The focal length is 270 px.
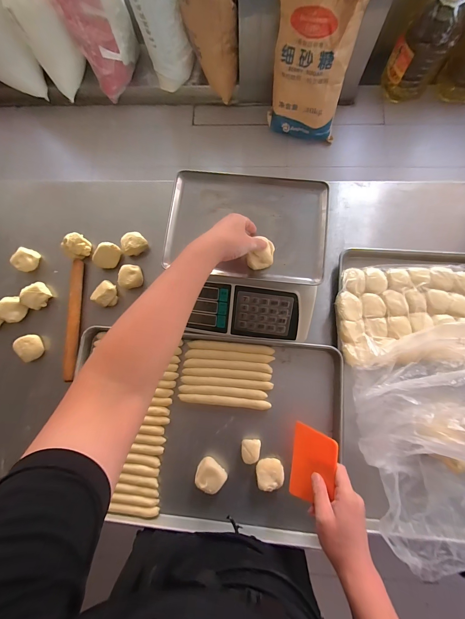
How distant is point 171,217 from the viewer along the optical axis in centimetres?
57.1

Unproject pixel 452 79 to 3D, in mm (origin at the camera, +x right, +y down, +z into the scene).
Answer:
(1362, -1427, 1659)

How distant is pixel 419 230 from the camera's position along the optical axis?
27.63 inches

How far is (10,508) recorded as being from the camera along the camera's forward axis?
0.612 feet

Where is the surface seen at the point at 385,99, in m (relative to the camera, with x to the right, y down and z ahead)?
(0.983, -1.355, 1.724)

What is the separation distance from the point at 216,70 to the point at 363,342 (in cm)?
176.1

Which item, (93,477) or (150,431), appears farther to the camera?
(150,431)

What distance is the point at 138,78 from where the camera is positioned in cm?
171.6

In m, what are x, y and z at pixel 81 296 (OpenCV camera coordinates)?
(-0.380, -0.033, 0.672)

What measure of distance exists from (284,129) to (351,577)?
191.4cm

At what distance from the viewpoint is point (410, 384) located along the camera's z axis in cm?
47.9

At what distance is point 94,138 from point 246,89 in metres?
1.034

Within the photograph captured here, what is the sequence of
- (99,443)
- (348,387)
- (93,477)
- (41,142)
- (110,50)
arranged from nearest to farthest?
(93,477)
(99,443)
(348,387)
(110,50)
(41,142)

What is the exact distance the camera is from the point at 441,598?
133.1 cm

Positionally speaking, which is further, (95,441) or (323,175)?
(323,175)

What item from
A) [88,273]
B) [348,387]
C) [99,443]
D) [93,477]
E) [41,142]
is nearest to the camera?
[93,477]

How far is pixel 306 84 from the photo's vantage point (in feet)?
4.426

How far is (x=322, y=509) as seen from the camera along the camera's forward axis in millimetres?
426

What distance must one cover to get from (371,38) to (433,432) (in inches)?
76.66

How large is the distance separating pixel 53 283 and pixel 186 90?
5.316ft

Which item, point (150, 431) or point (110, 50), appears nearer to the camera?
point (150, 431)

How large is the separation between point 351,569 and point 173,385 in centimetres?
43.4

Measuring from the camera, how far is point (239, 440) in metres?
0.593
